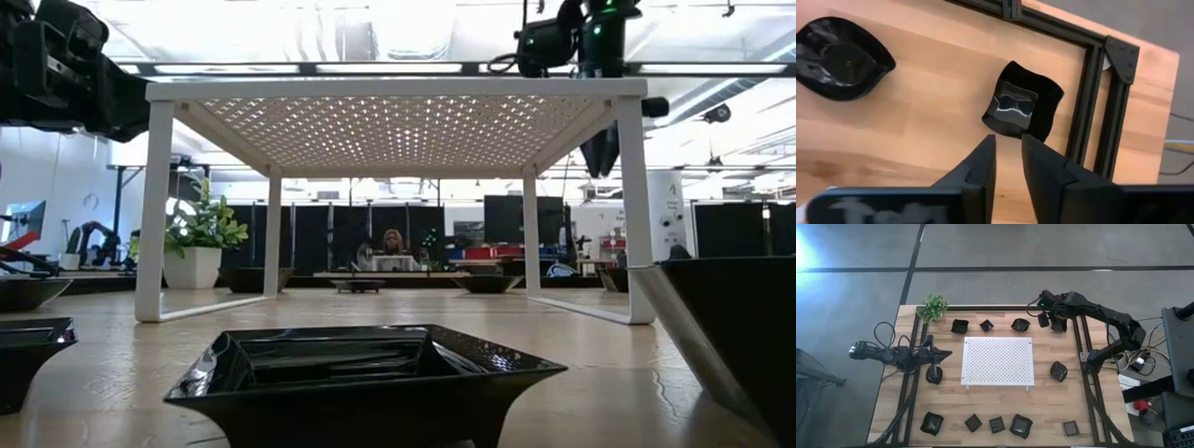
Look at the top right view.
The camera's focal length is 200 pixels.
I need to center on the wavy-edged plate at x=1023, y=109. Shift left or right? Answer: right
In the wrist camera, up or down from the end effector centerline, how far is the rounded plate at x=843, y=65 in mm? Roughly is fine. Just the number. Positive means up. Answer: +24
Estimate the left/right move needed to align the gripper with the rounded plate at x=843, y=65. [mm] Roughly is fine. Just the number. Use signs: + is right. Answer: -178
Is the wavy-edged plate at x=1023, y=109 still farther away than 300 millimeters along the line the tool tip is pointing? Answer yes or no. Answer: No
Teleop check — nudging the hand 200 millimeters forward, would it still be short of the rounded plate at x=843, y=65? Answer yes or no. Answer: No
